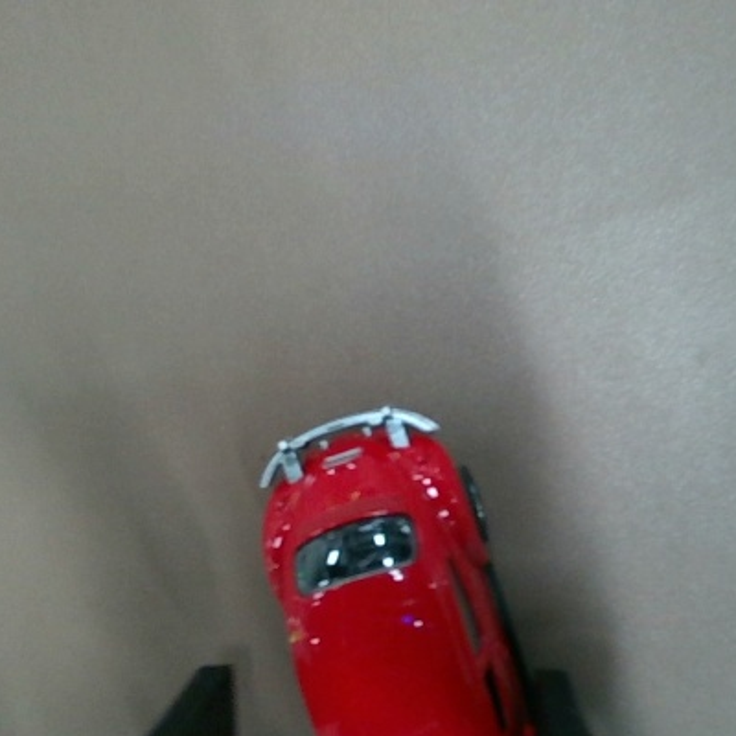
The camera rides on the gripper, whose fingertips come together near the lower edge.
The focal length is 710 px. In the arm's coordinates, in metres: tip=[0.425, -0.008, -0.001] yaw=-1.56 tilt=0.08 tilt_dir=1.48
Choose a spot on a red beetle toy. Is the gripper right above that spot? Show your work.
Red beetle toy: at (394, 646)
Where the gripper would land: (388, 703)
Gap right in the picture ≈ 0.006 m
Gap up in the picture ≈ 0.027 m
Picture right, in the arm's axes = (cos(yaw), sin(yaw)) = (cos(-1.56), sin(-1.56)) = (0.011, -1.000)
Picture up, in the arm's axes = (-sin(yaw), cos(yaw)) = (1.000, 0.011)
Move = gap right × picture right + gap up × picture up = 0.006 × (0.011, -1.000) + 0.027 × (1.000, 0.011) = (0.027, -0.006) m
Target = tip + move = (0.425, -0.008) + (0.027, -0.006) = (0.452, -0.014) m
Distance to move = √(0.027² + (-0.006)²) = 0.028 m
Lined up (within 0.02 m)? 0.028 ≥ 0.02, so no
